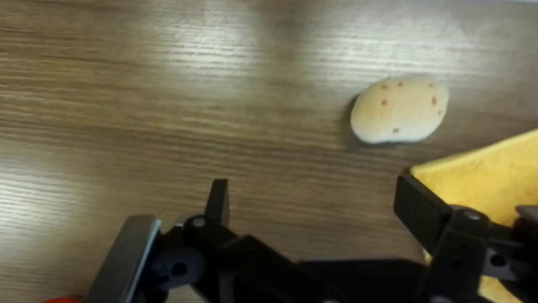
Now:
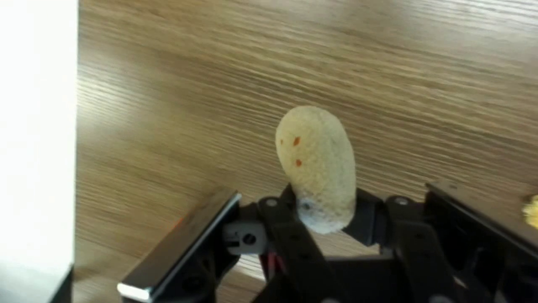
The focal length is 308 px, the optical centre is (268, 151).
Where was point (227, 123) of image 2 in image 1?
[79, 183]
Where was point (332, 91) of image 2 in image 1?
[184, 130]
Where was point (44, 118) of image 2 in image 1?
out of view
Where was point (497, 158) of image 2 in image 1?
[356, 170]
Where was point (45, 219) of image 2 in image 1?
out of view
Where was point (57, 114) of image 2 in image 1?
out of view
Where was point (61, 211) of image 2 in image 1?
out of view
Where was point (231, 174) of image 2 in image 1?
[92, 242]
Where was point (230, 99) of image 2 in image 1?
[80, 156]
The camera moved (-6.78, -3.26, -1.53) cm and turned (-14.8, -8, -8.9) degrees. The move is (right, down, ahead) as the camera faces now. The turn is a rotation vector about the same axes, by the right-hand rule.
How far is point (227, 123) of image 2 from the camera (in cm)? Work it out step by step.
Match in image 1: (79, 183)
Lens distortion: small
Corrected for the turn = (79, 183) rotated by (14.8, 8, 8.9) degrees = (135, 79)
Parallax in x = 135 - 227 = -92 px
Pixels from centre = 135 - 268 = -133 px
Depth = (focal length × move right - pixels from centre × move ahead) / parallax = (308 × (-6.78) - (-133) × (-1.53)) / (-92) = (-2088.24 - 203.49) / (-92) = -2291.73 / (-92) = 24.9 cm
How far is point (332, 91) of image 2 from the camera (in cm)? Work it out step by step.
Match in image 1: (184, 130)
Lens distortion: small
Corrected for the turn = (184, 130) rotated by (14.8, 8, 8.9) degrees = (236, 39)
Parallax in x = 236 - 332 = -96 px
Pixels from centre = 236 - 268 = -32 px
Depth = (focal length × move right - pixels from centre × move ahead) / parallax = (308 × (-6.78) - (-32) × (-1.53)) / (-96) = (-2088.24 - 48.96) / (-96) = -2137.2 / (-96) = 22.3 cm
